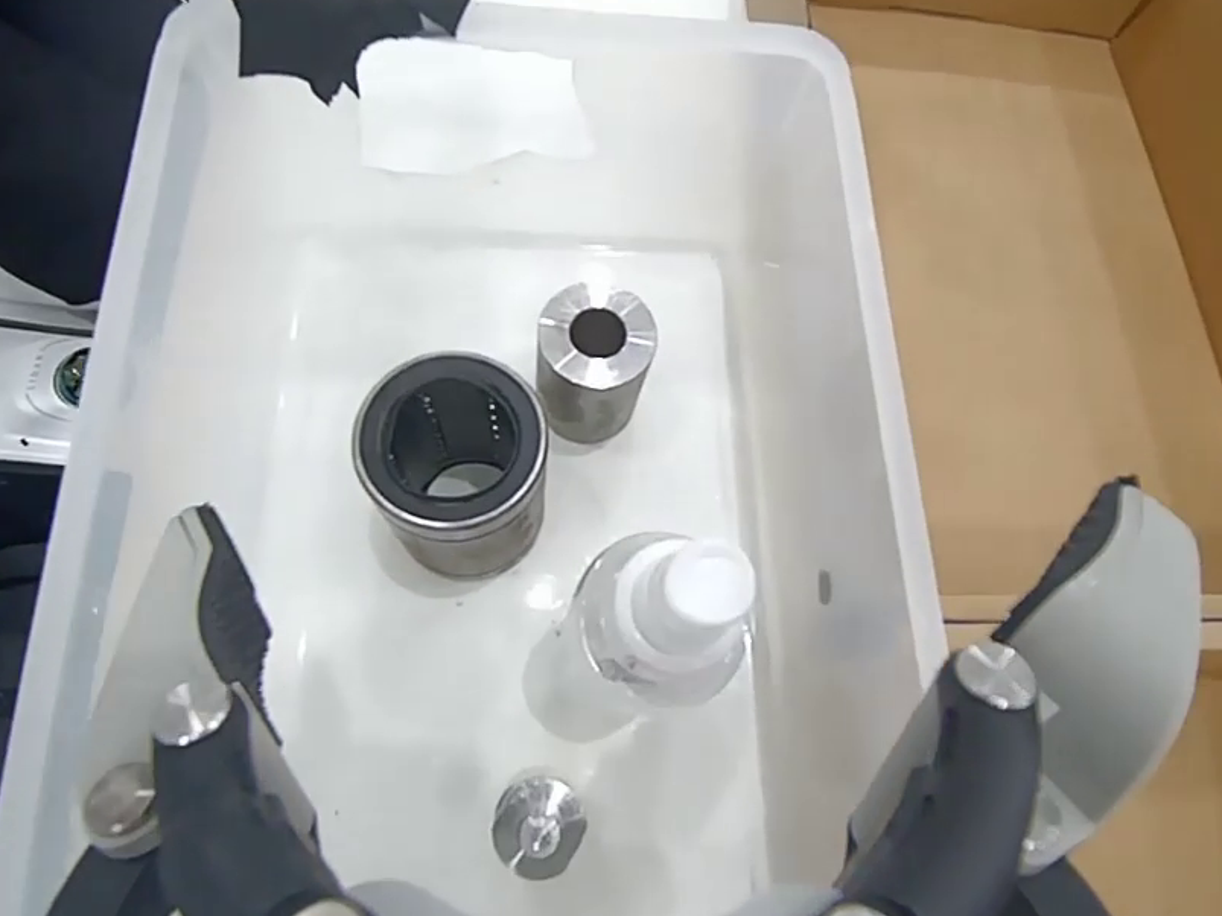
The breadth of the small metal plug seen at x=542, y=825 is about 1 in.
In camera coordinates, the small metal plug seen at x=542, y=825 has a depth of 7 in.
The distance from the camera to the grey metal cylinder seen at x=597, y=367 is 9 in.
